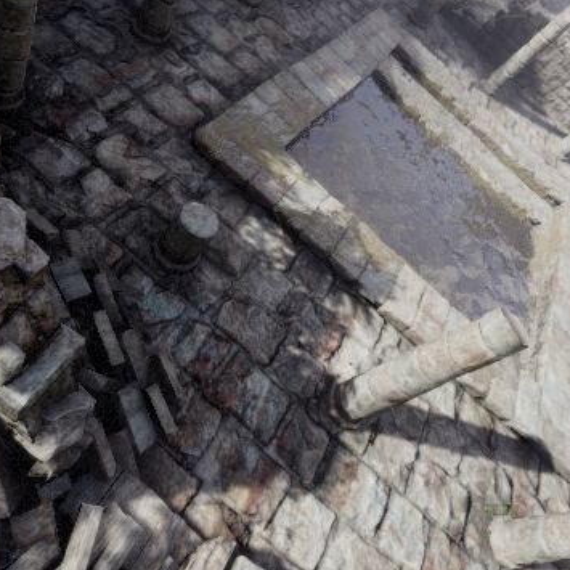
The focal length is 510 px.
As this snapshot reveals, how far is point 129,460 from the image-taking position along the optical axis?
617cm

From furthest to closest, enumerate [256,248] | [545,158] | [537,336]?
[545,158] > [537,336] > [256,248]

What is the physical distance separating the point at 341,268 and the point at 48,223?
4.71 metres

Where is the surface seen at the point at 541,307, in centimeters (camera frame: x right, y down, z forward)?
(638, 50, 1256)

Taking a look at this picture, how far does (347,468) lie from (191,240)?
3935mm

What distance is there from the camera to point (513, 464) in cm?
951

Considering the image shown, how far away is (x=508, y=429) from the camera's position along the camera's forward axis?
9831 mm

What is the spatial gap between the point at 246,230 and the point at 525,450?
659 centimetres

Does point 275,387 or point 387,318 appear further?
point 387,318

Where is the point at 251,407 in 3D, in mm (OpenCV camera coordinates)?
(-437, 1610, 7371)

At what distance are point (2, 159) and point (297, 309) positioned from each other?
15.8 ft

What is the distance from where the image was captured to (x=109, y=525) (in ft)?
19.0

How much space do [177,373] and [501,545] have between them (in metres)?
5.68

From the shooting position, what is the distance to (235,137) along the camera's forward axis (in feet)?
29.8

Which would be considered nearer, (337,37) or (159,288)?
(159,288)

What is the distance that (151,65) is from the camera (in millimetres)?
9313

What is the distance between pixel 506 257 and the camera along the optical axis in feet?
42.8

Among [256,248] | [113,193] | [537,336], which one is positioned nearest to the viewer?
[113,193]

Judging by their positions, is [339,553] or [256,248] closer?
[339,553]

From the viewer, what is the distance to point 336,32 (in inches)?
525

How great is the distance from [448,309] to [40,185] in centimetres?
735

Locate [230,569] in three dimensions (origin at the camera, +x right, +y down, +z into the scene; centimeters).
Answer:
(-54, 290, 586)

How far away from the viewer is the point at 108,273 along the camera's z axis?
23.5ft
